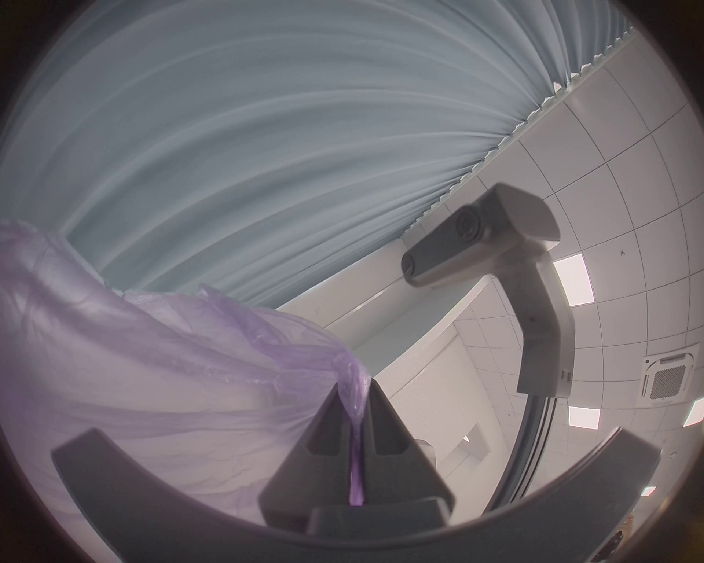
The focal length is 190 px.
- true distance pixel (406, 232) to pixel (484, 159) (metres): 1.65
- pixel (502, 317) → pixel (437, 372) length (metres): 1.32
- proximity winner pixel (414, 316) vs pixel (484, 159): pixel (484, 159)
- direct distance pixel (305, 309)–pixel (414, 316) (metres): 1.45
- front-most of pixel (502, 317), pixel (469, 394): pixel (502, 317)
